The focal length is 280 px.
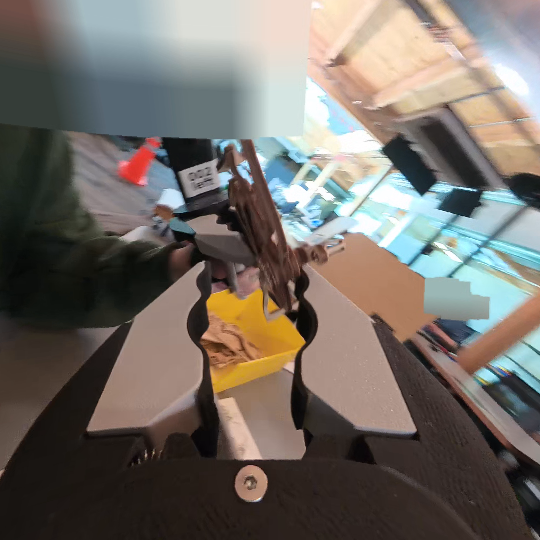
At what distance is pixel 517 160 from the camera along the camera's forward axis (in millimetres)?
4744

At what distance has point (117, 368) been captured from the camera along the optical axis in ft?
0.239

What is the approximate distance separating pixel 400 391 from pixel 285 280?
8.4 centimetres

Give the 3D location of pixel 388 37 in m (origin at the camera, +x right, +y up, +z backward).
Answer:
(1.632, 3.241, -4.337)

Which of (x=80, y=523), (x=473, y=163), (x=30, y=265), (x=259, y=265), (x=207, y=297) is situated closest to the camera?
(x=80, y=523)

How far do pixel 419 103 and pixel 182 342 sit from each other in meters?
6.391

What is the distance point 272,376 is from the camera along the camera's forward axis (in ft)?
2.076

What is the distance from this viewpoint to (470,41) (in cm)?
335.6

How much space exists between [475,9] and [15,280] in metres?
2.651

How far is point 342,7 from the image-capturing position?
4416 mm

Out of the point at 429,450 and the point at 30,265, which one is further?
the point at 30,265

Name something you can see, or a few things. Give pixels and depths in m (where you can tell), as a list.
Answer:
- model [263, 240]: 0.152 m
- yellow bin [245, 374]

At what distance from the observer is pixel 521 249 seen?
4.692 m

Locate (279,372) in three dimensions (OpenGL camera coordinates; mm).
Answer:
(19, -254, -669)

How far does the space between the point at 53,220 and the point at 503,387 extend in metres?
2.941

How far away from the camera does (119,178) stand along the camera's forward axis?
3096mm

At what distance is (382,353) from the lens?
82 mm

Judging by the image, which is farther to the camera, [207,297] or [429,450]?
[207,297]
